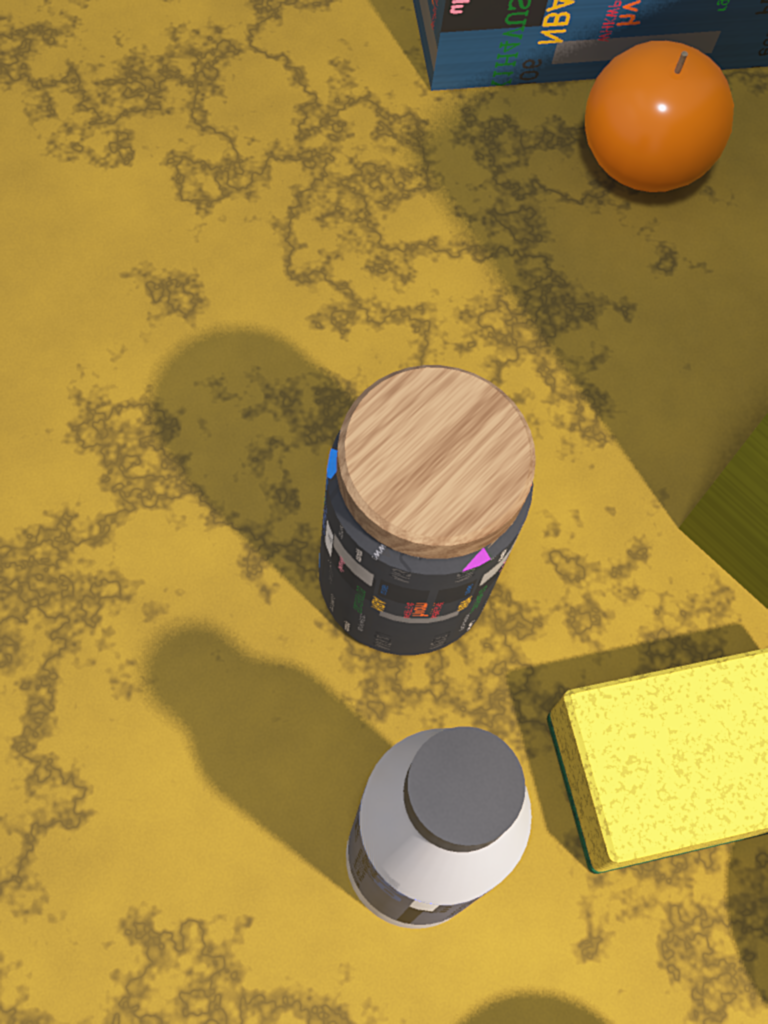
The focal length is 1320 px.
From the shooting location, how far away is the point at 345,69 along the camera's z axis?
58.4 cm

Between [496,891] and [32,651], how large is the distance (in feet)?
0.61

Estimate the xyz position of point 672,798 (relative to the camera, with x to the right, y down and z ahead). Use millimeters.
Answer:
(96, 95, 438)

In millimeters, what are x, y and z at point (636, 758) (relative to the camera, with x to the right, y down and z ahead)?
(85, 83, 442)

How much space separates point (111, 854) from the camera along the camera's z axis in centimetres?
45.1

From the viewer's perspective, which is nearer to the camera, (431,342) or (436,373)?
(436,373)

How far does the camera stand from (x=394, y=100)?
580 millimetres

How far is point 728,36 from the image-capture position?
1.899 ft

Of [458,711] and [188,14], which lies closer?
[458,711]

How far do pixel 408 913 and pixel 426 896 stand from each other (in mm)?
49

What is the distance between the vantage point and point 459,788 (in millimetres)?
333

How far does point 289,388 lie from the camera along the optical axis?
0.52m

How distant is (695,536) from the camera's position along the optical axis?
50.7cm

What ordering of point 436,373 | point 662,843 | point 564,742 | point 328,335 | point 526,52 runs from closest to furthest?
point 436,373
point 662,843
point 564,742
point 328,335
point 526,52

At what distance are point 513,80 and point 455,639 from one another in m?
0.26

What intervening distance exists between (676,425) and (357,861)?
0.23m

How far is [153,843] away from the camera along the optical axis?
453 mm

